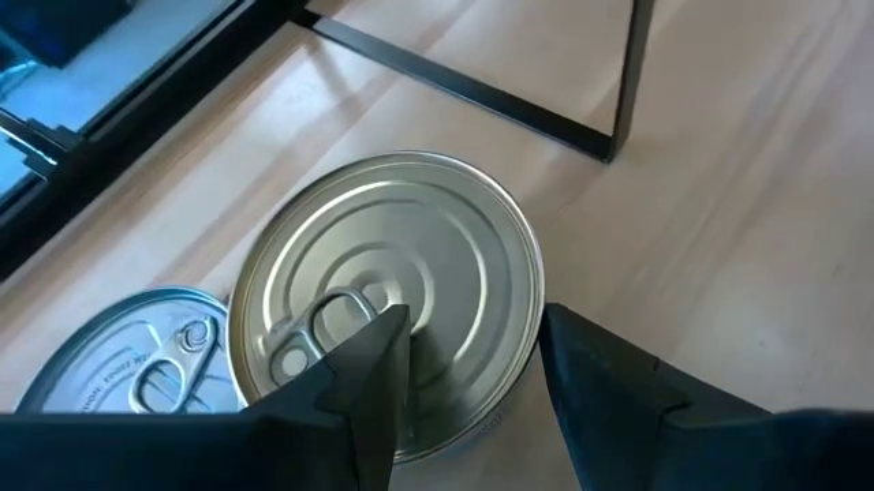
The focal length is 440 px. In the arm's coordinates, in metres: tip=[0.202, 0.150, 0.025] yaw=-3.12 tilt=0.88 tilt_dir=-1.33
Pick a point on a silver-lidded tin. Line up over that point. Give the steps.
Silver-lidded tin: at (141, 362)
Where the gripper would land: (481, 326)
Offset right in the picture: about -0.110 m
Offset up in the picture: about -0.001 m
Picture right, in the arm's axes = (cos(yaw), sin(yaw)) = (cos(-3.12), sin(-3.12)) = (-1.000, -0.022)
Picture up, in the arm's axes = (-sin(yaw), cos(yaw)) = (0.022, -1.000)
Move = offset right * picture right + offset up * picture up = -0.110 * (-1.000, -0.022) + (-0.001) * (0.022, -1.000) = (0.110, 0.003) m
Target = tip + move = (0.202, 0.150) + (0.110, 0.003) = (0.312, 0.153) m
Distance to move = sqrt(0.110^2 + 0.003^2) = 0.110 m
Already lined up (within 0.02 m)? 0.110 >= 0.02, so no
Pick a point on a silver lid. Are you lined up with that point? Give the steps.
Silver lid: at (404, 231)
Where the gripper would land: (481, 326)
Offset right in the picture: about -0.020 m
Offset up in the picture: about 0.028 m
Picture right, in the arm's axes = (cos(yaw), sin(yaw)) = (cos(-3.12), sin(-3.12)) = (-1.000, -0.022)
Picture up, in the arm's axes = (-sin(yaw), cos(yaw)) = (0.022, -1.000)
Move = offset right * picture right + offset up * picture up = -0.020 * (-1.000, -0.022) + 0.028 * (0.022, -1.000) = (0.021, -0.028) m
Target = tip + move = (0.202, 0.150) + (0.021, -0.028) = (0.223, 0.122) m
Distance to move = sqrt(0.021^2 + (-0.028)^2) = 0.035 m
Lined up (within 0.02 m)? 0.035 >= 0.02, so no
